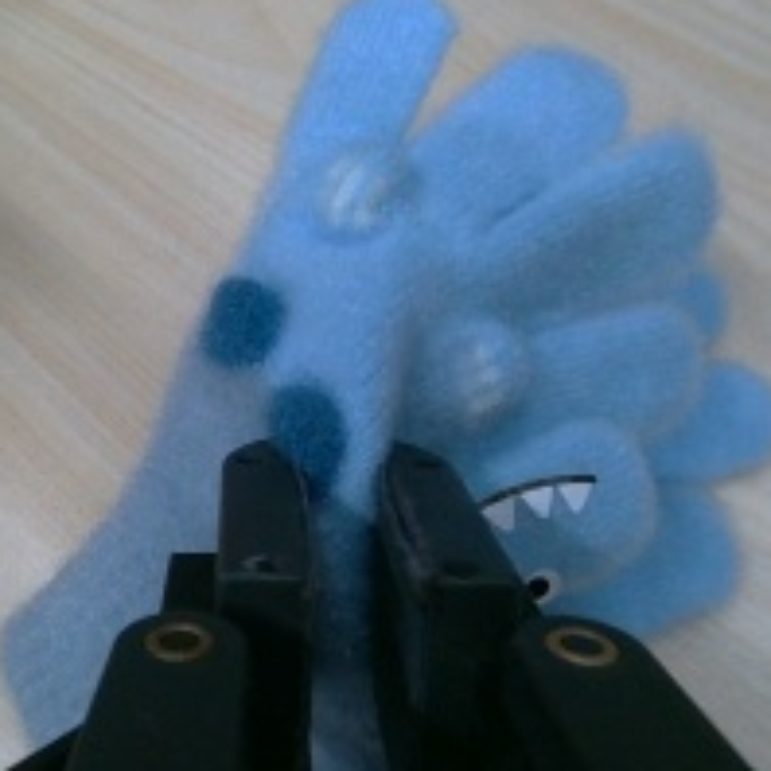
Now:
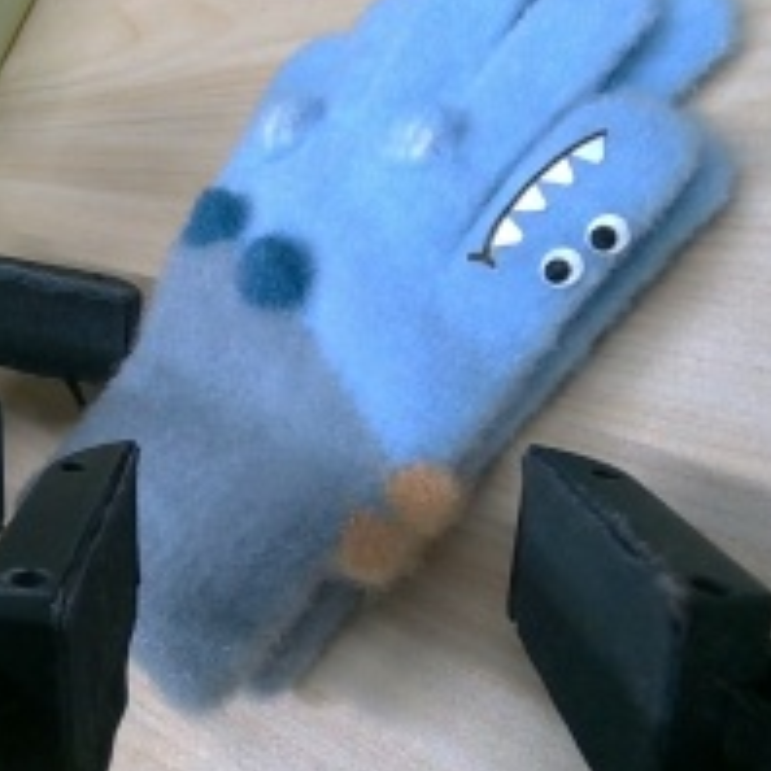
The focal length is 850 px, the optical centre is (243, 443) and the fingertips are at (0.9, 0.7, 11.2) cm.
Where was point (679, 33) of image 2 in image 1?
[728, 430]
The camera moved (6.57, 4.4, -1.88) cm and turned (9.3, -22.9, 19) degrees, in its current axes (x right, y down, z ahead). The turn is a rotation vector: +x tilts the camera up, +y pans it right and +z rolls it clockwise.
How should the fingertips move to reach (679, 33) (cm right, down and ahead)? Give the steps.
In image 1: (728, 430)
Lens distortion: small
With the camera's turn undone = (728, 430) rotated by (-9.3, 22.9, -19) degrees = (1317, 296)
Parallax in x = 1317 - 679 = 638 px
Pixels from centre = 1317 - 243 = 1074 px
Depth = (focal length × move right - pixels from centre × move ahead) / parallax = (850 × 6.57 - 1074 × (-1.88)) / 638 = (5584.5 - (-2019.12)) / 638 = 7603.62 / 638 = 11.9 cm
Right of the camera = (x - centre x) × depth / focal length = (679 - 243) × 11.9 / 850 = 6.1 cm
Down from the camera = (y - centre y) × depth / focal length = (33 - 443) × 11.9 / 850 = -5.7 cm
Offset = (right, down, depth) - fingertips = (6.1, -5.7, 11.9) - (0.9, 0.7, 11.2) = (5.2, -6.4, 0.7) cm
Is that point where the fingertips would close? no
